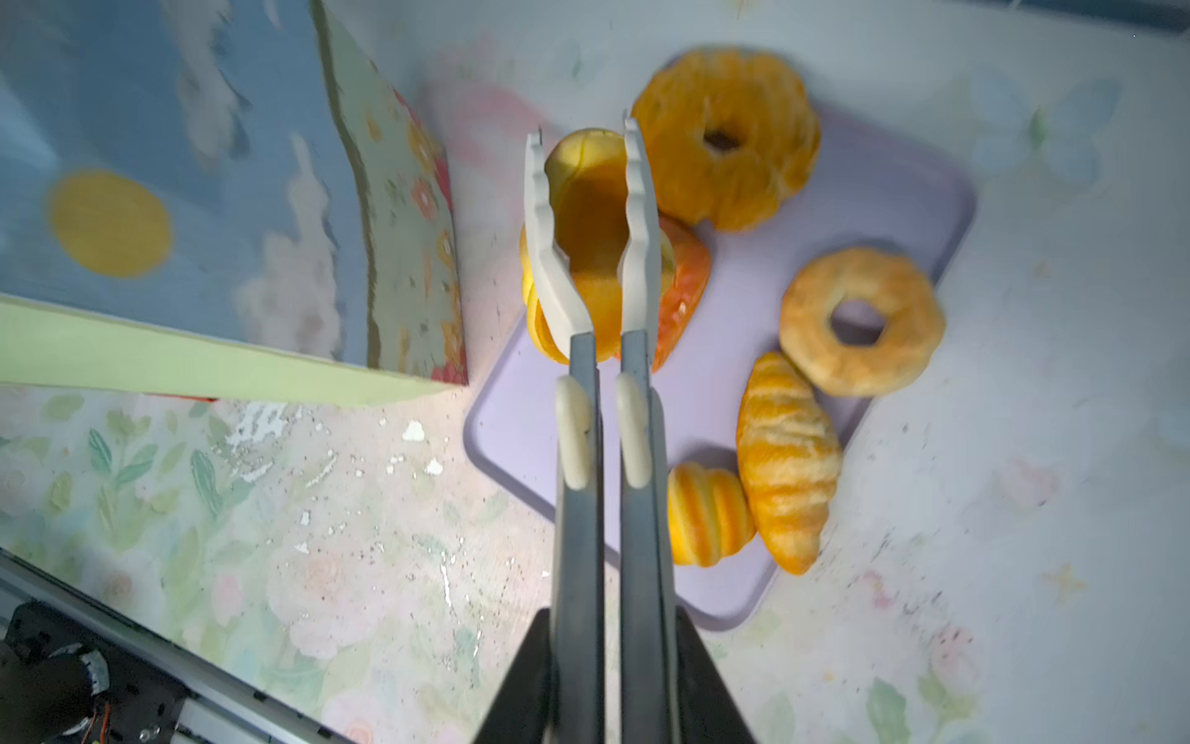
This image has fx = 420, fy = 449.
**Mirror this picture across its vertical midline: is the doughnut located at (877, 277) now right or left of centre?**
Left.

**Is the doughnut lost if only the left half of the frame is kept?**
Yes.

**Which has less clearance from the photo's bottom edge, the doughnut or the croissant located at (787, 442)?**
The croissant.

